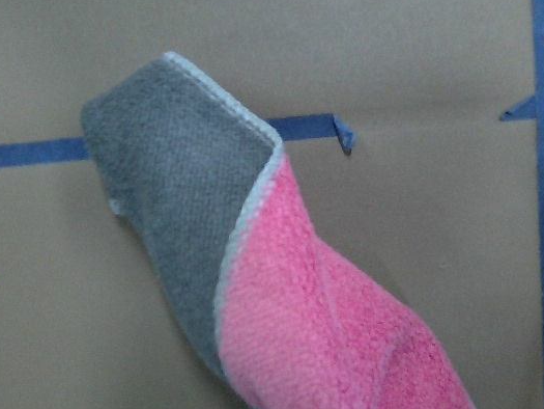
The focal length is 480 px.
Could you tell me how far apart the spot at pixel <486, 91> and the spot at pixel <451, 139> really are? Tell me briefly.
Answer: About 2.4 centimetres.
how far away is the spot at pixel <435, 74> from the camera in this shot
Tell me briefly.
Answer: Close to 19.6 centimetres.
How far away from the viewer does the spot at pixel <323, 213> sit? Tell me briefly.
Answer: 20.5 centimetres, roughly.
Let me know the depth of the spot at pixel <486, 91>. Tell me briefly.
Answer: Roughly 19.5 centimetres from the viewpoint.
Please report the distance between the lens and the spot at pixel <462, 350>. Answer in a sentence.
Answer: That's 20.6 centimetres.
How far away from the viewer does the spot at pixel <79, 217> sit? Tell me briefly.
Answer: Close to 21.2 centimetres.
